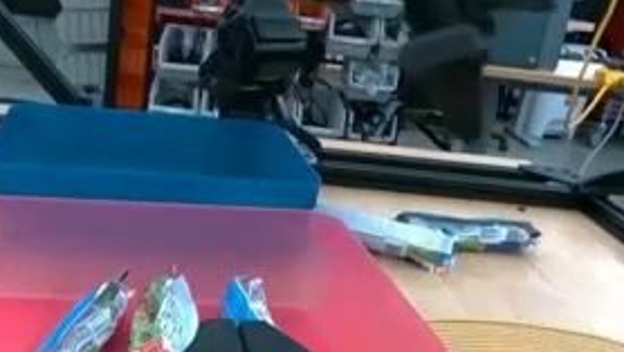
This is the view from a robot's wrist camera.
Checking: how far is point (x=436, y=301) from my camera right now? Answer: ~55.0 cm
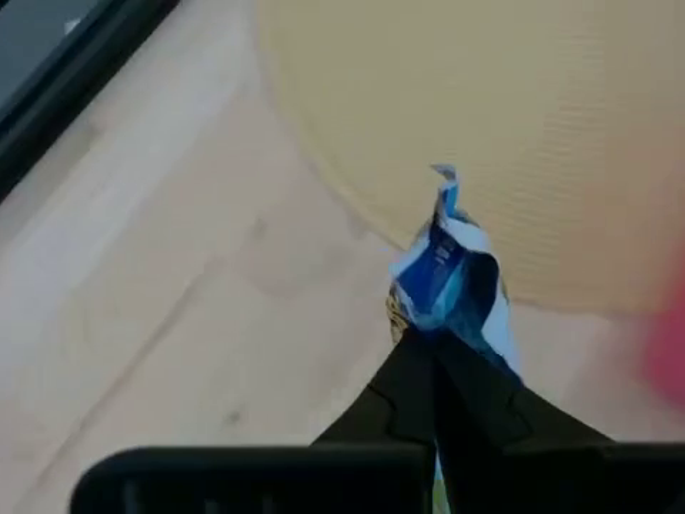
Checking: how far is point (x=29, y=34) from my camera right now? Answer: ~26.6 cm
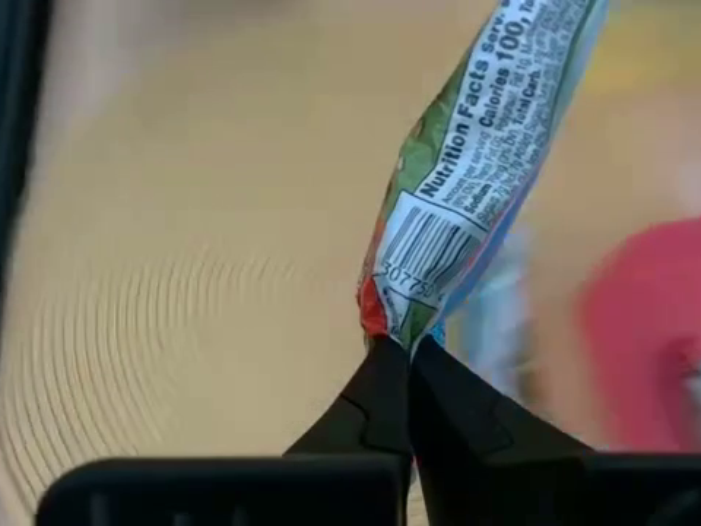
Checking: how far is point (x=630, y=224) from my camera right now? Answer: ~24.9 cm
